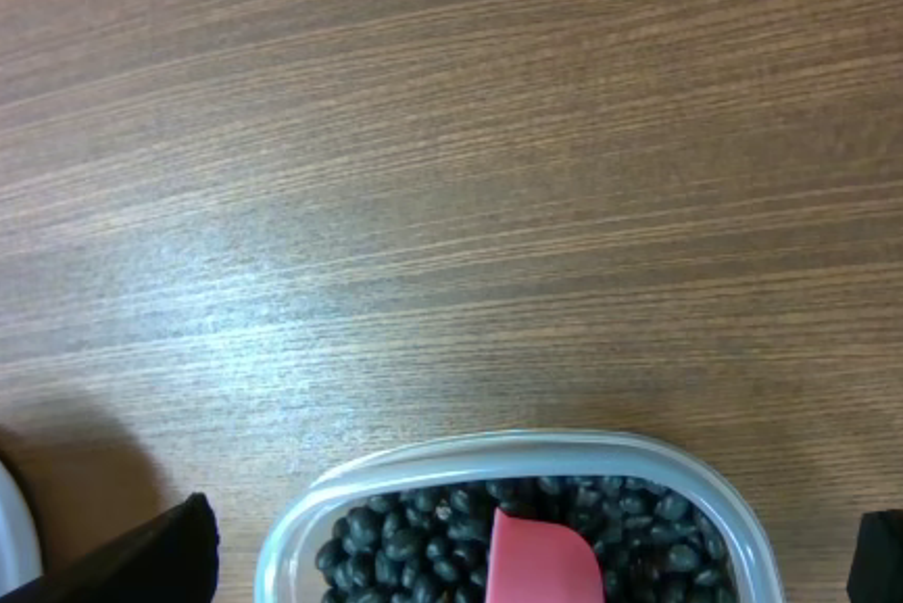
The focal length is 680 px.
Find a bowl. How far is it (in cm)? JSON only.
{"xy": [518, 451], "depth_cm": 19.5}
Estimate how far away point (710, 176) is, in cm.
25.5
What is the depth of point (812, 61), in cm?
24.7
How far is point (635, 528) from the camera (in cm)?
21.8
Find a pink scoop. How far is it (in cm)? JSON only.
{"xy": [545, 579], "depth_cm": 18.6}
